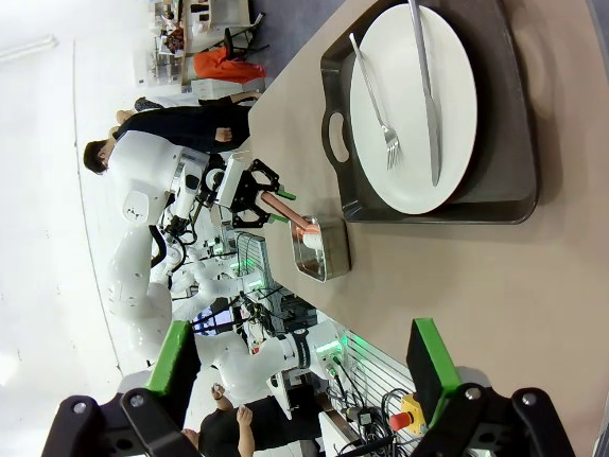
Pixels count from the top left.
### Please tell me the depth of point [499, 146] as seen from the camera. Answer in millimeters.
~342mm.

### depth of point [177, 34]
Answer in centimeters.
~395.6cm.

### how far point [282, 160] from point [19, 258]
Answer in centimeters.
~464.7cm.

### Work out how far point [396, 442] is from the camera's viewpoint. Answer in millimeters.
~913mm.

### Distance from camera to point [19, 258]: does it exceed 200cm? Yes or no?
Yes.

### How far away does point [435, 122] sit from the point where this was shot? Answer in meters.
~0.404m.

